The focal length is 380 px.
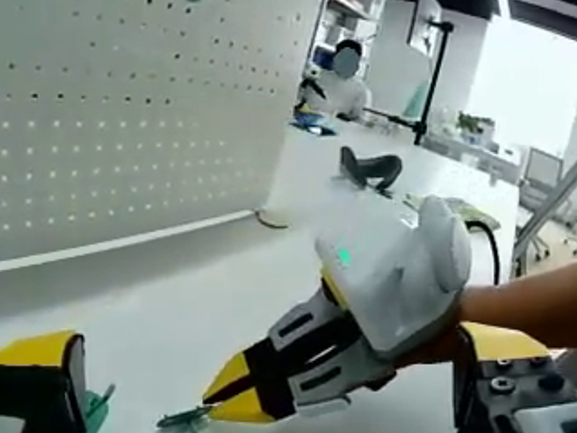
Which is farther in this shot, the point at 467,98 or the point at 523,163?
the point at 467,98

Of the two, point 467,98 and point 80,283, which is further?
point 467,98

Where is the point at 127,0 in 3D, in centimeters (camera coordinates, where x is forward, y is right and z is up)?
(29.4, -15.1, 19.8)

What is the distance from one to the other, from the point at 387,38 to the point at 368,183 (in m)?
4.934

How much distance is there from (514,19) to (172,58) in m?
5.952

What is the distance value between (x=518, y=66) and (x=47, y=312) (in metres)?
5.954

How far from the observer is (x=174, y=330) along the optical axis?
0.341 meters

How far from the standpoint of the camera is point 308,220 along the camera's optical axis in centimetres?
67.5

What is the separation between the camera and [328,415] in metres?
0.298

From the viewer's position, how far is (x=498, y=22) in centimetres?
452.9

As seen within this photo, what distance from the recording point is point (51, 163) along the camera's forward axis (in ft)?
1.032

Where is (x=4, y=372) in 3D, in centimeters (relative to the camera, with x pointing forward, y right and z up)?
(6.9, -6.7, -4.2)

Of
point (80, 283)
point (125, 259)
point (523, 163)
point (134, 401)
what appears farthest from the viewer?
point (523, 163)

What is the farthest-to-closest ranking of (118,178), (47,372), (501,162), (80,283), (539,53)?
1. (539,53)
2. (501,162)
3. (118,178)
4. (80,283)
5. (47,372)

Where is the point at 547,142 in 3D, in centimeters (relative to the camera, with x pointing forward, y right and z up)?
(452.0, 374.5, 89.4)

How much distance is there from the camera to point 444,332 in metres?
0.221

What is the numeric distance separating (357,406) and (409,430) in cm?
5.5

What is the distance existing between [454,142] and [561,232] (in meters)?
2.697

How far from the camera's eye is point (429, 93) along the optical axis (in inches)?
80.78

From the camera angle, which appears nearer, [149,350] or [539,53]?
[149,350]

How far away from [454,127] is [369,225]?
3835 mm

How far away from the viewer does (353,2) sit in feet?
13.098

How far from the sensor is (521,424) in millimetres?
61
